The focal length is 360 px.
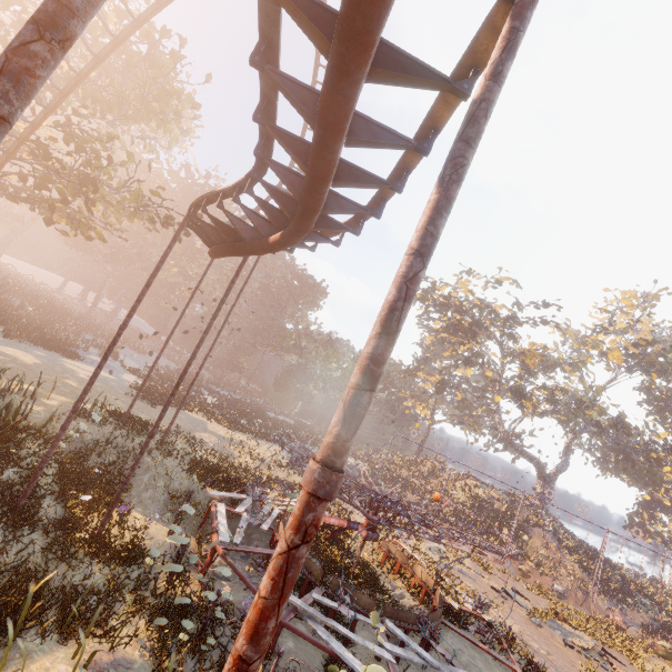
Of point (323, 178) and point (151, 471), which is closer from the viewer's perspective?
point (323, 178)

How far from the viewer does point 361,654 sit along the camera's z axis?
35.8 ft

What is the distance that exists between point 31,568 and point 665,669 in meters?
33.5

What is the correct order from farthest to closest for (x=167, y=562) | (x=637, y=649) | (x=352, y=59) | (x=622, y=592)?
(x=622, y=592) > (x=637, y=649) > (x=167, y=562) > (x=352, y=59)

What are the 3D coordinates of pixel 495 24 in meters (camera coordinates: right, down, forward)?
(1.40, -2.72, 3.05)

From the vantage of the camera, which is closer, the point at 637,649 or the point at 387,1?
the point at 387,1

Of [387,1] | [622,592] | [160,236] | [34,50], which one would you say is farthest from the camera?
[160,236]

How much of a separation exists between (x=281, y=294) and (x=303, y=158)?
6765 centimetres

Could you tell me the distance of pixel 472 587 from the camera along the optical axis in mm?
19433

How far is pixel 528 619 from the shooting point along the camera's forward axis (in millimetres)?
19428

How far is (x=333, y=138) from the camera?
12.0ft

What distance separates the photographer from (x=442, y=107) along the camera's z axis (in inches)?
155

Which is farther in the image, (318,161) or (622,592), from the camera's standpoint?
(622,592)

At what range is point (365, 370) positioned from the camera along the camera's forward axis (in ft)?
6.31

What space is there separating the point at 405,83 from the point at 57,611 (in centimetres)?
1115

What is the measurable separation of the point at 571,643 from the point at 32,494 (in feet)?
83.4

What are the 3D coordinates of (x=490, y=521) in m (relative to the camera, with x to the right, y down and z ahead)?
(15.40, 18.42, 35.28)

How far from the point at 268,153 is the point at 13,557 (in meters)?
10.9

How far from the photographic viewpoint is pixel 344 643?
34.8 ft

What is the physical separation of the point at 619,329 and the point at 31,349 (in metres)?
67.2

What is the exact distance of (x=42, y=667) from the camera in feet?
20.7

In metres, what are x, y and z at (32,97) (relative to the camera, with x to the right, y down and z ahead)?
(-1.40, -1.11, 1.66)

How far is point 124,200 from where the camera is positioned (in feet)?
63.4
